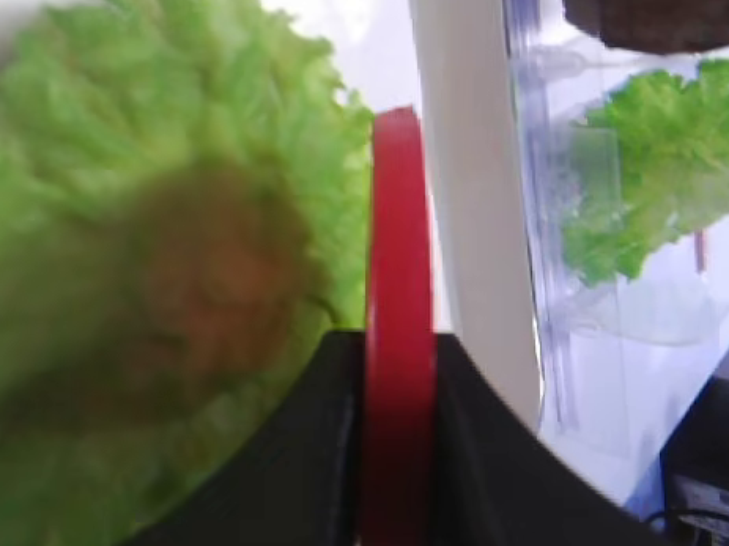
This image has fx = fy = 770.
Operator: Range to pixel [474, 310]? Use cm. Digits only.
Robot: 25.7
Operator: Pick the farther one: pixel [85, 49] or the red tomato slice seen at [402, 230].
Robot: pixel [85, 49]
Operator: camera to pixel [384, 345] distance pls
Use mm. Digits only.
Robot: 97
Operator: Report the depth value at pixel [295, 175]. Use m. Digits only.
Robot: 0.169
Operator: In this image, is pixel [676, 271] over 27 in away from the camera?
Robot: no
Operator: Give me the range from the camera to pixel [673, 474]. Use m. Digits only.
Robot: 0.506
